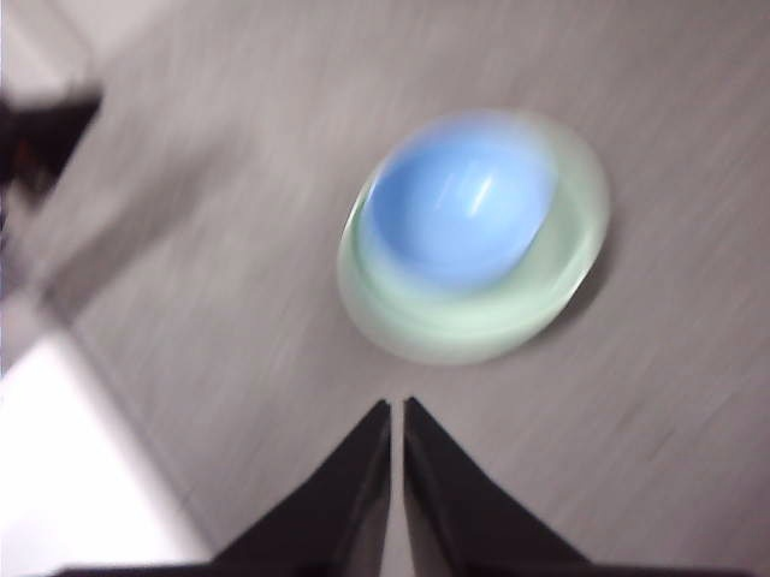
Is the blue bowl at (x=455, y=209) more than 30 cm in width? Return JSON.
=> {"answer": false}
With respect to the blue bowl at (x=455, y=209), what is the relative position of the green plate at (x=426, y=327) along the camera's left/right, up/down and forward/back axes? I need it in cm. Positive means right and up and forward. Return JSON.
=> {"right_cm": -2.7, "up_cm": -9.7, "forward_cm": -4.0}
